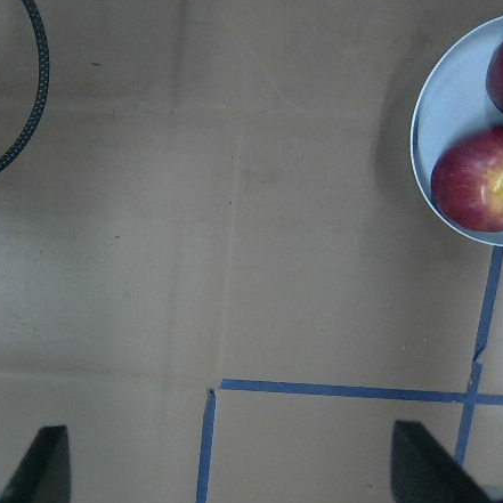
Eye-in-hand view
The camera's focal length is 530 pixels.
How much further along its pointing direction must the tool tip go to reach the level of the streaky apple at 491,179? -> Roughly 22.8 centimetres.
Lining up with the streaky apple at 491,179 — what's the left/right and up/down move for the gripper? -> Adjust 20.1 centimetres right and 8.3 centimetres up.
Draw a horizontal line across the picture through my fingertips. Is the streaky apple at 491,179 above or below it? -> In the picture, the streaky apple at 491,179 is above the fingertips.
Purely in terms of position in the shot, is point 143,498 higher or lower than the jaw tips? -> In the shot, point 143,498 appears lower than the jaw tips.
